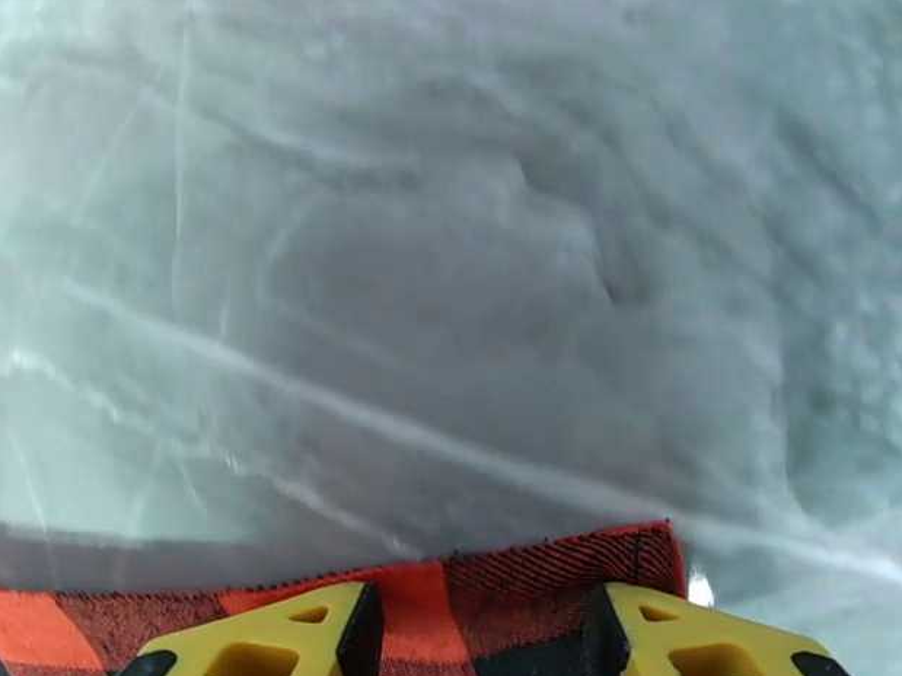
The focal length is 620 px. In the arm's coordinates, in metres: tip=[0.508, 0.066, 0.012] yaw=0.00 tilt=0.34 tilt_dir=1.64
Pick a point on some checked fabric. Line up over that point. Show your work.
Checked fabric: at (60, 650)
Where the gripper would land: (493, 599)
Error right in the image ≈ -0.100 m
Error up in the image ≈ -0.031 m
Image right, in the arm's axes = (cos(yaw), sin(yaw)) = (cos(0.00), sin(0.00)) = (1.000, 0.000)
Image up, in the arm's axes = (-sin(yaw), cos(yaw)) = (0.000, 1.000)
Move = error right × image right + error up × image up = -0.100 × (1.000, 0.000) + (-0.031) × (0.000, 1.000) = (-0.100, -0.031) m
New position = tip + move = (0.508, 0.066) + (-0.100, -0.031) = (0.408, 0.035) m
Length of the move = √((-0.100)² + (-0.031)²) = 0.105 m
Already lined up (within 0.02 m)? 0.105 ≥ 0.02, so no
